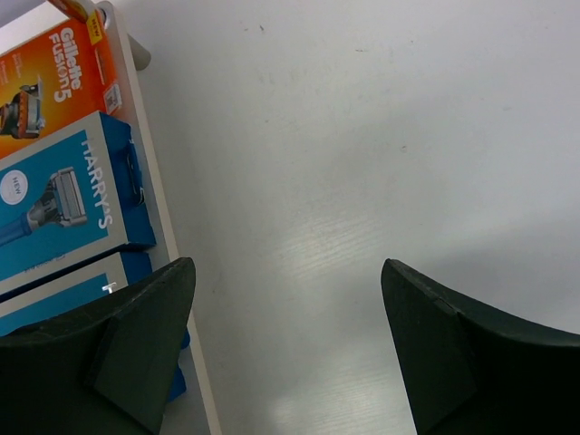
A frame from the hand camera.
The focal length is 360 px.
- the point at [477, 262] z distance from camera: 291 mm
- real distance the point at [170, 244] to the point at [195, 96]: 170 mm
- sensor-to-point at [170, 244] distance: 296 mm
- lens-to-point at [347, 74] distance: 337 mm
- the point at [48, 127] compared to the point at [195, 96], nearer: the point at [48, 127]
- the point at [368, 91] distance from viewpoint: 330 mm
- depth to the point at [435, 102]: 314 mm
